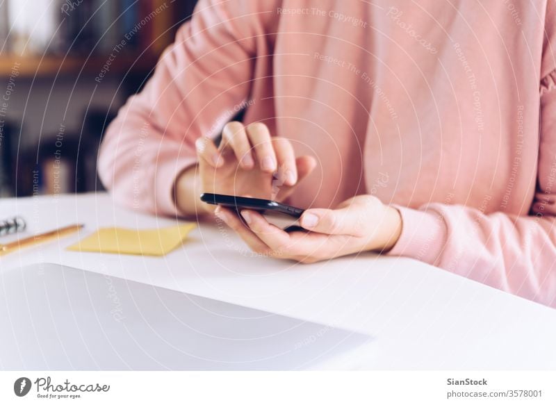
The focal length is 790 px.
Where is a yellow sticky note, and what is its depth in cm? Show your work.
Pixel: (134, 241)
Edge pixels: (67, 248), (194, 227)
Size in pixels = sqrt((194 - 67)^2 + (248 - 227)^2) = 129 px
Physical size: about 10.5 cm
Distance from the camera = focal length * physical size / size in pixels = 790 * 10.5 / 129 = 64.3 cm
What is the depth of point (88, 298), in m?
0.565
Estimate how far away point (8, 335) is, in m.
0.538
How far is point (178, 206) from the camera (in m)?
0.743
